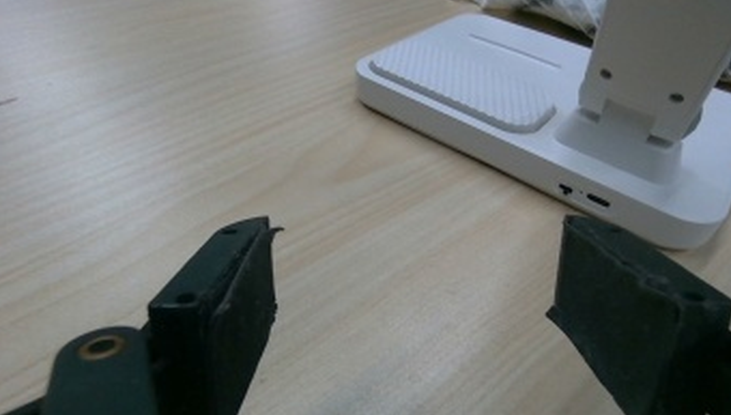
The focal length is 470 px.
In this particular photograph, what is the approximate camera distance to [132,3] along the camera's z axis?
33.6cm

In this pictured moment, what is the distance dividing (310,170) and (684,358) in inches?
6.24

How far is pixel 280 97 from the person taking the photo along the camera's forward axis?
0.802 ft

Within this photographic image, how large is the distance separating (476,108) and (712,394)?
154mm

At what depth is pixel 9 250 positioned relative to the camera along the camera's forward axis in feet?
0.556

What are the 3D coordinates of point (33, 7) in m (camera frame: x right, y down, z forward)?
(-0.229, -0.138, 0.330)

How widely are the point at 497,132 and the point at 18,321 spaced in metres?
0.184

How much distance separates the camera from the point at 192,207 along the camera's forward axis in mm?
185

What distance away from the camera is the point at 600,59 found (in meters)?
0.155

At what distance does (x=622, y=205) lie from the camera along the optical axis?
16.9cm

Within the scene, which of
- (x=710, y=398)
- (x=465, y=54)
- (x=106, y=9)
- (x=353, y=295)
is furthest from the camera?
(x=106, y=9)

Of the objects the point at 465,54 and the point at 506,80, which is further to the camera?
the point at 465,54

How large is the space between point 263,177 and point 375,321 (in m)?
0.084

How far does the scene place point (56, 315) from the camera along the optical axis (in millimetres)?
150

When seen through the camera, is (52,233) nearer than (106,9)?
Yes

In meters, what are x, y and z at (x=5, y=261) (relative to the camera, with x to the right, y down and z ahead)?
(-0.126, 0.019, 0.166)

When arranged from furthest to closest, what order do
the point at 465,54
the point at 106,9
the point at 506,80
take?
the point at 106,9, the point at 465,54, the point at 506,80

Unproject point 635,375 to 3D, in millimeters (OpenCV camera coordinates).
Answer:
(44, 27, 73)

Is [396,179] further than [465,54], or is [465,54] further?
[465,54]

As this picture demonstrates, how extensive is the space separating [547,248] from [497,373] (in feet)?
0.185

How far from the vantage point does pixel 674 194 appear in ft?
0.551

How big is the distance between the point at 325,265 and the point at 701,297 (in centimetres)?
11.8

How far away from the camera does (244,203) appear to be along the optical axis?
0.187 meters
